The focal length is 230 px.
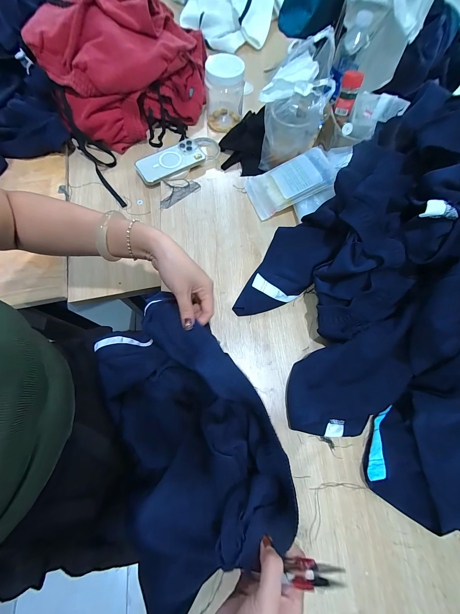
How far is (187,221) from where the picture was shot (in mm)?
491

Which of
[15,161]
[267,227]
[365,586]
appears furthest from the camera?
[15,161]

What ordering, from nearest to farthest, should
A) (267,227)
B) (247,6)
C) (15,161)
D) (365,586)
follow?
(365,586) < (267,227) < (15,161) < (247,6)

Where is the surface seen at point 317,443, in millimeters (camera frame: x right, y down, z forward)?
(136, 212, 366)

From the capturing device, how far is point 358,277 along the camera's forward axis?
35.2 centimetres

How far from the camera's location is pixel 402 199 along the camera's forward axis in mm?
329

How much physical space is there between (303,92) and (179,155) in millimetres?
302

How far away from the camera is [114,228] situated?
31.0cm

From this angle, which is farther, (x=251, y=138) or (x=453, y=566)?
(x=251, y=138)

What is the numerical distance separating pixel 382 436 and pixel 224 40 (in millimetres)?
1150

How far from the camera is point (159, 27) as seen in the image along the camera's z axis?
0.55 m

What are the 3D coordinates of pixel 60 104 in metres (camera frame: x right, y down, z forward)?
(-0.401, -0.478, 0.553)

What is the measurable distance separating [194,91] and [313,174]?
1.344ft

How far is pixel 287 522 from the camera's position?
0.870 feet

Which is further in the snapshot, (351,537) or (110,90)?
(110,90)

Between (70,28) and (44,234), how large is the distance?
21.05 inches

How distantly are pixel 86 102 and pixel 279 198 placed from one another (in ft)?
1.64

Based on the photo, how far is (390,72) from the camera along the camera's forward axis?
1.890 ft

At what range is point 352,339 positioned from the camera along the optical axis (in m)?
0.35

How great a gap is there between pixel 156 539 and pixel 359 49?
0.99 meters

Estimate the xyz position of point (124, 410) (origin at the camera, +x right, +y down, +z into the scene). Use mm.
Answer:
(-154, 152, 342)

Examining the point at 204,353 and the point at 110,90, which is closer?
the point at 204,353

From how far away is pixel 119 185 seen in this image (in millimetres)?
555
